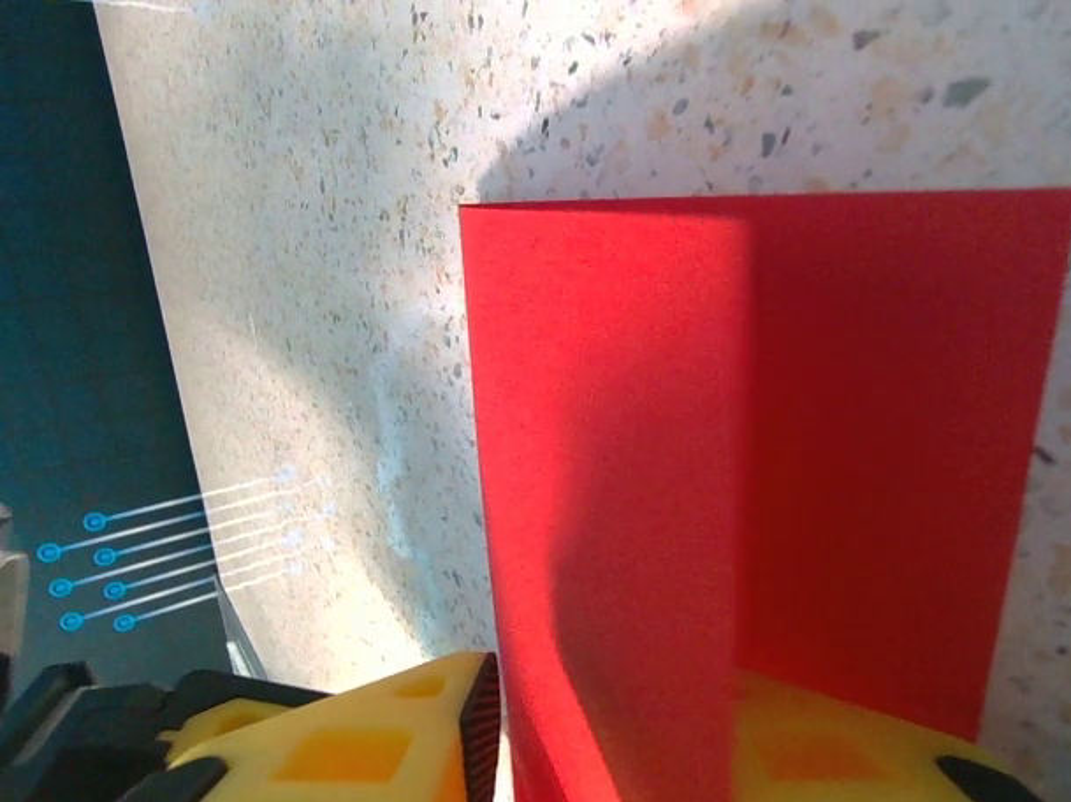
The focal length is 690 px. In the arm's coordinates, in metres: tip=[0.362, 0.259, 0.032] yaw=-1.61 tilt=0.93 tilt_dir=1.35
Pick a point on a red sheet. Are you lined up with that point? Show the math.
Red sheet: at (885, 329)
Where the gripper would land if it went straight down: (697, 623)
Offset right in the image ≈ 0.025 m
Offset up in the image ≈ 0.049 m
Image right, in the arm's axes = (cos(yaw), sin(yaw)) = (cos(-1.61), sin(-1.61)) = (-0.039, -0.999)
Image up, in the arm's axes = (-sin(yaw), cos(yaw)) = (0.999, -0.039)
Move = offset right · image right + offset up · image up = 0.025 · (-0.039, -0.999) + 0.049 · (0.999, -0.039) = (0.048, -0.027) m
Target = tip + move = (0.362, 0.259) + (0.048, -0.027) = (0.410, 0.232) m
Length of the move = √(0.048² + (-0.027)²) = 0.055 m
Lined up (within 0.02 m)? 0.055 ≥ 0.02, so no
